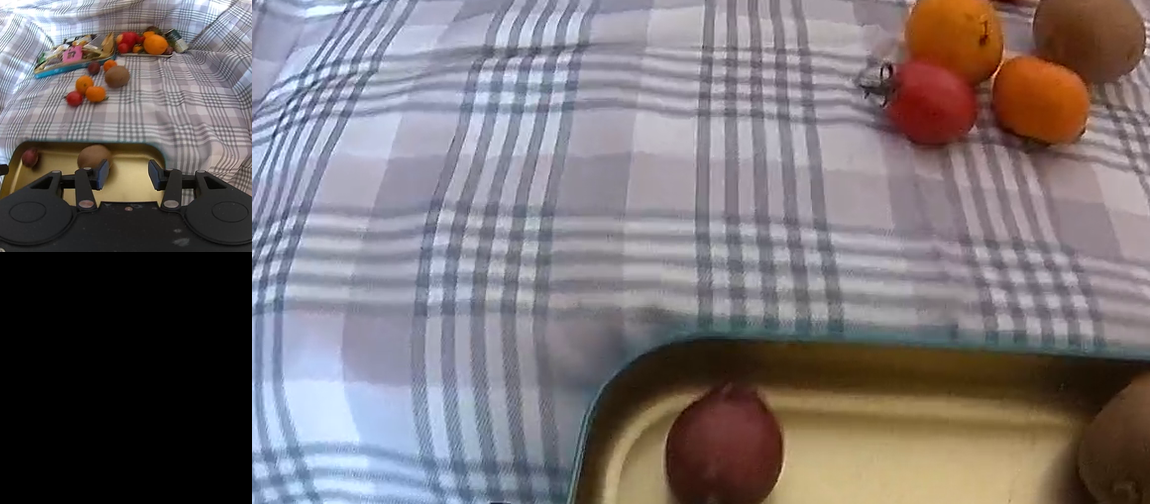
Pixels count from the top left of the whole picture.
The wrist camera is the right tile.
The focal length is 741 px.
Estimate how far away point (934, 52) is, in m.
0.270
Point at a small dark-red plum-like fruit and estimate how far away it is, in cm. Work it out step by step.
Pixel: (724, 447)
Endpoints: (666, 443), (783, 453)
Span in pixels = sqrt((783 - 666)^2 + (453 - 443)^2) = 117 px
Physical span: about 3.5 cm
Distance from the camera = focal length * physical span / span in pixels = 741 * 3.5 / 117 = 22.2 cm
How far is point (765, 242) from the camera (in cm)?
25.6
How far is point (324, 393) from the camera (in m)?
0.251
